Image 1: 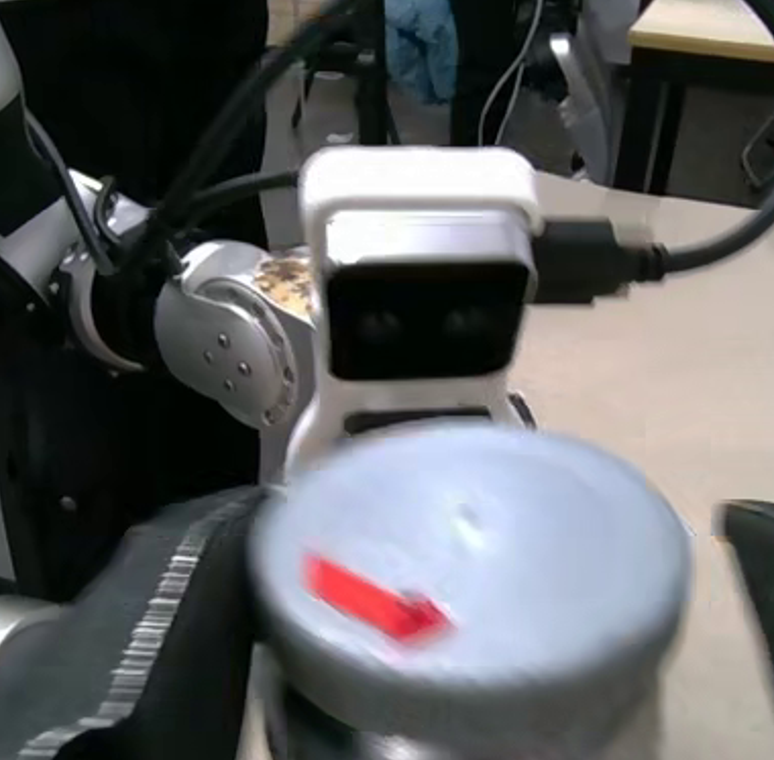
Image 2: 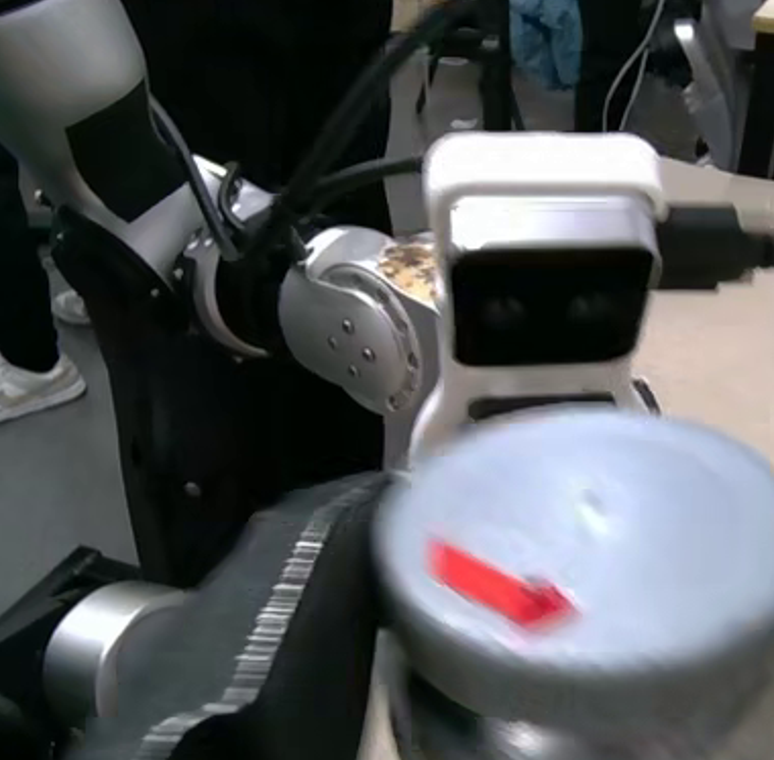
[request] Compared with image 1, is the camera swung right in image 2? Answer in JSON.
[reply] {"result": "no"}
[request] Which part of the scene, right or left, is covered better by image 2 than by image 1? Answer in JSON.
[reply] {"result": "left"}
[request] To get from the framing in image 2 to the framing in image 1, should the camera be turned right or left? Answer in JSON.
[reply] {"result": "right"}
